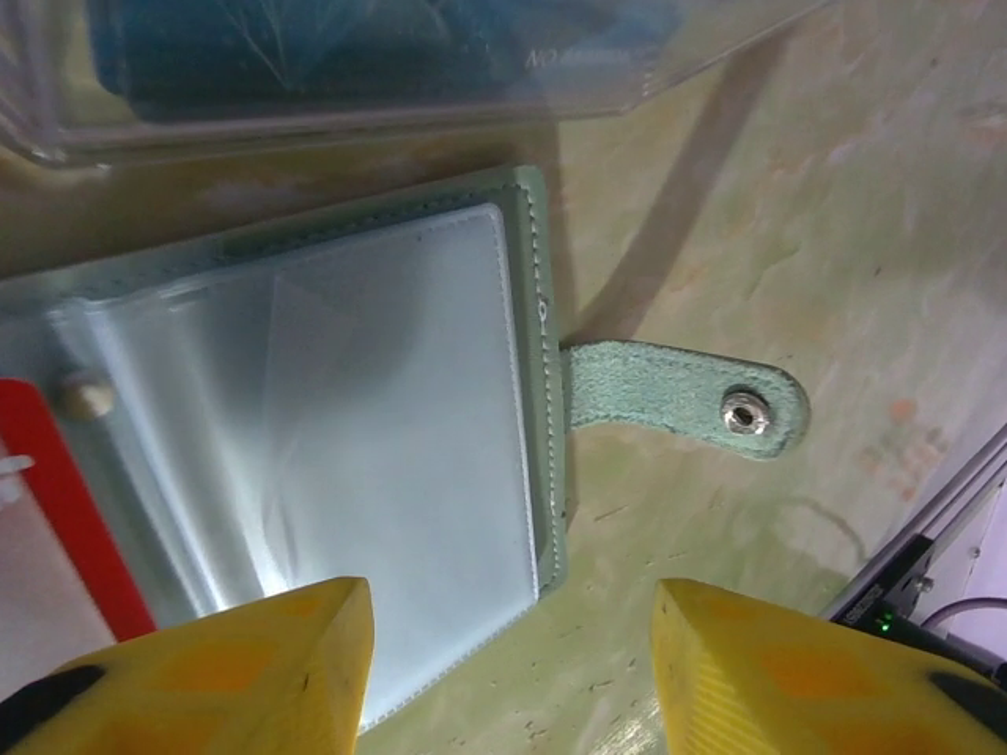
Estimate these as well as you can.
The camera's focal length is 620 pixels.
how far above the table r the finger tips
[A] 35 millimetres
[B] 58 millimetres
A
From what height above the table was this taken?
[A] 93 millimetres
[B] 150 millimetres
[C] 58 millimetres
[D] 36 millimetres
A
